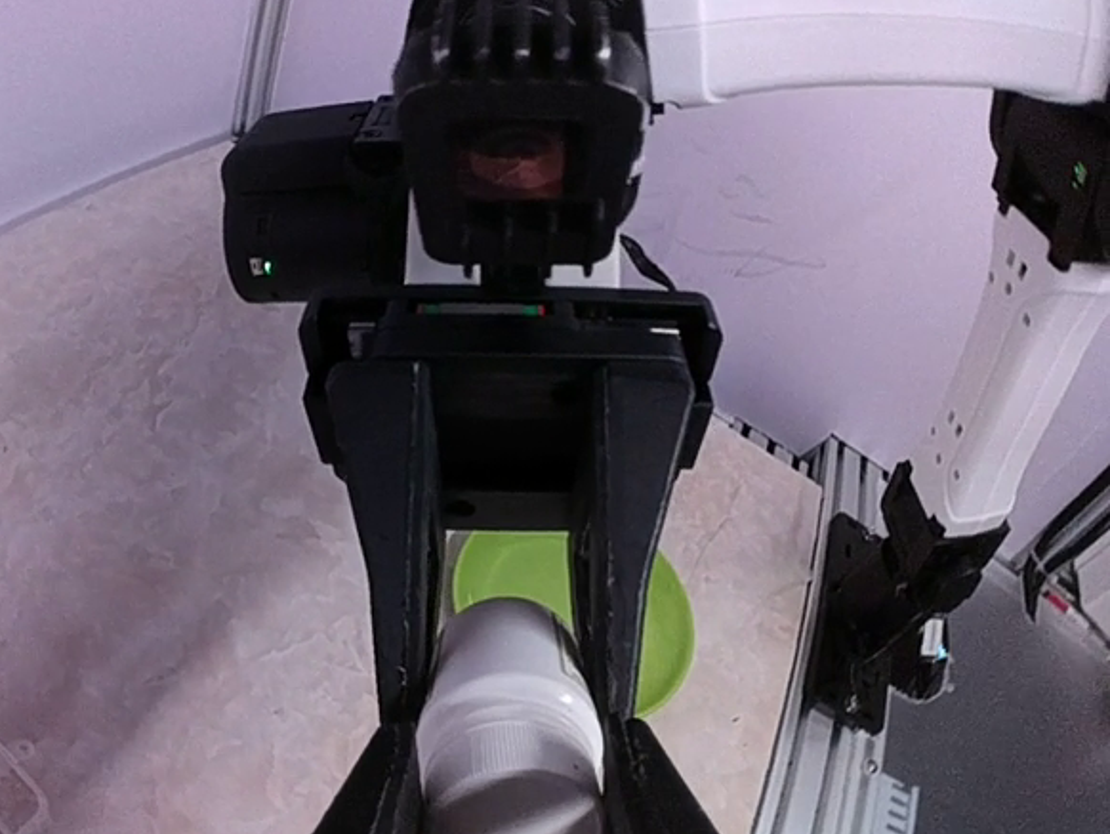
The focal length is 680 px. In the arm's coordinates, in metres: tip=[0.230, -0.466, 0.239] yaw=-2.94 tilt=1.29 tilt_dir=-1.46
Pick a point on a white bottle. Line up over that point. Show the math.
White bottle: at (510, 741)
Going straight down, the gripper lands at: (509, 750)
Gap right in the image ≈ -0.002 m
Gap up in the image ≈ -0.002 m
Image right, in the arm's axes = (cos(yaw), sin(yaw)) = (cos(-2.94), sin(-2.94)) = (-0.980, -0.200)
Image up, in the arm's axes = (-sin(yaw), cos(yaw)) = (0.200, -0.980)
Move = gap right × image right + gap up × image up = -0.002 × (-0.980, -0.200) + (-0.002) × (0.200, -0.980) = (0.002, 0.002) m
Goal = tip + move = (0.230, -0.466) + (0.002, 0.002) = (0.232, -0.464) m
Distance to move = √(0.002² + 0.002²) = 0.003 m
Lined up to begin with (within 0.02 m)? 0.003 < 0.02, so yes
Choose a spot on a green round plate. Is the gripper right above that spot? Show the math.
Green round plate: at (496, 563)
Going straight down, the gripper lands at: (509, 750)
Gap right in the image ≈ 0.064 m
Gap up in the image ≈ 0.192 m
Image right, in the arm's axes = (cos(yaw), sin(yaw)) = (cos(-2.94), sin(-2.94)) = (-0.980, -0.200)
Image up, in the arm's axes = (-sin(yaw), cos(yaw)) = (0.200, -0.980)
Move = gap right × image right + gap up × image up = 0.064 × (-0.980, -0.200) + 0.192 × (0.200, -0.980) = (-0.024, -0.201) m
Goal = tip + move = (0.230, -0.466) + (-0.024, -0.201) = (0.206, -0.667) m
Distance to move = √((-0.024)² + (-0.201)²) = 0.202 m
Lined up (within 0.02 m)? 0.202 ≥ 0.02, so no
